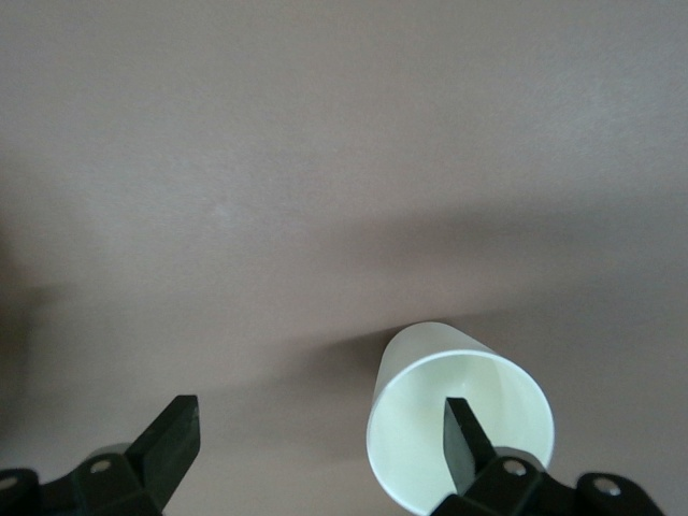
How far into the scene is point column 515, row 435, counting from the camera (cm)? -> 19.7 centimetres
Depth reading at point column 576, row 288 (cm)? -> 24.5 centimetres
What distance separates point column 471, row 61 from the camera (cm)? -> 23.2 centimetres
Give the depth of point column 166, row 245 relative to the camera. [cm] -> 24.9 centimetres
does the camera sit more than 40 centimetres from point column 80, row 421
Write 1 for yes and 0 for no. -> 0
